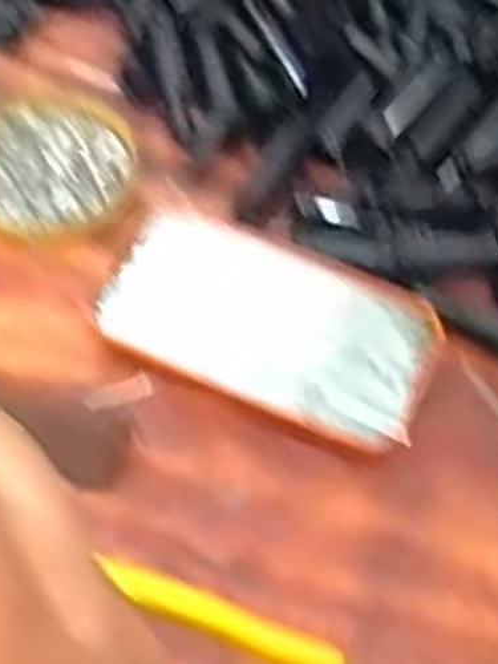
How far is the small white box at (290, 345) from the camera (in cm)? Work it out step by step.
Edge pixels: (120, 267), (422, 391)
True size ≈ 14.3 cm
Size in the image = √((422 - 120)² + (391 - 267)²) = 326 px
Focal length ≈ 1050 px
Depth = focal length × true size / size in the image = 1050 × 14.3 / 326 = 46.1 cm
